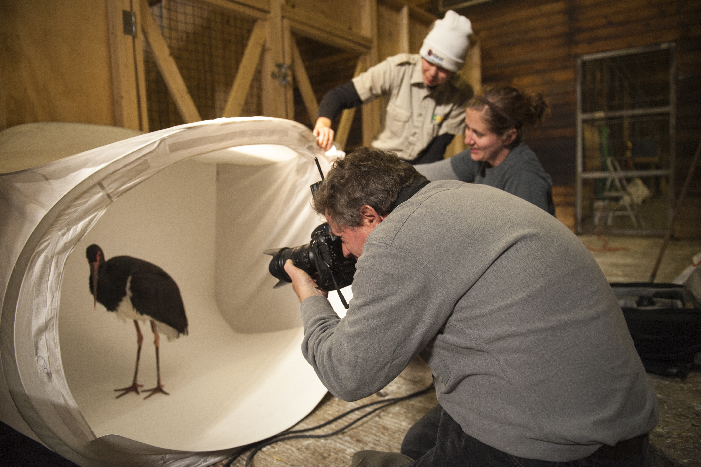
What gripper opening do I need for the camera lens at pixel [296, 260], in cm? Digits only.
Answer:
8.0
